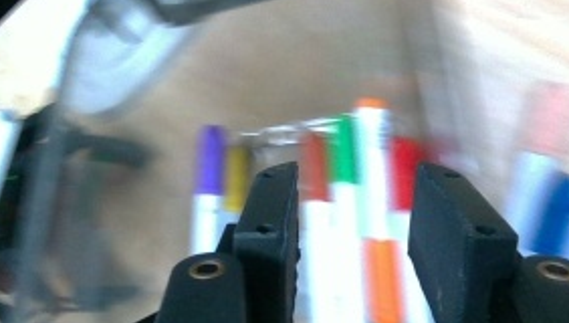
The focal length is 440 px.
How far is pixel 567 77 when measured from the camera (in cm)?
25.0

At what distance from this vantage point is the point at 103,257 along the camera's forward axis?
0.316 meters

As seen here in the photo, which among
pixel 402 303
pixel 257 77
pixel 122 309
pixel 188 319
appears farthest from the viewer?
pixel 257 77

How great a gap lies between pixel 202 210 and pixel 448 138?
6.02 inches

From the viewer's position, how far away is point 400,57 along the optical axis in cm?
29.3

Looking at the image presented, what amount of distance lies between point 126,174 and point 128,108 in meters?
0.058

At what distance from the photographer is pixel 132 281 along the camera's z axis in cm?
30.1

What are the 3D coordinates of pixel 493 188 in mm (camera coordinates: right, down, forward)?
(119, 15, 241)

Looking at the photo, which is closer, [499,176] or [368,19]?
[499,176]

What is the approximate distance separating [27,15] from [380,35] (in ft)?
1.151

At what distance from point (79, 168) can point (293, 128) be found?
175 mm

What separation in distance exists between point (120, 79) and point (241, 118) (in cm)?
12.2

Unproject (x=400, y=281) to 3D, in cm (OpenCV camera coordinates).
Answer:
(6.1, 6.3, 22.3)

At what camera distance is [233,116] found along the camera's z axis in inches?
12.68

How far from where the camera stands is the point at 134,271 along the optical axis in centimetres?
30.3

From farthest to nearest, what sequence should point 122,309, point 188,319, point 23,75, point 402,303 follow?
point 23,75 → point 122,309 → point 402,303 → point 188,319

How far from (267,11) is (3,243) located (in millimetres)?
238

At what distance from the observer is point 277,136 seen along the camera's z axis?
303 mm

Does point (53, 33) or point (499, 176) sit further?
point (53, 33)

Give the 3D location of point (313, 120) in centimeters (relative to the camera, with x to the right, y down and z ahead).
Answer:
(2.0, -2.8, 29.7)

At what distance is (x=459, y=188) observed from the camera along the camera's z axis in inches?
3.40

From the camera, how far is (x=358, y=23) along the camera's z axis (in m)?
0.315

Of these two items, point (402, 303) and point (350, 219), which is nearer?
point (402, 303)
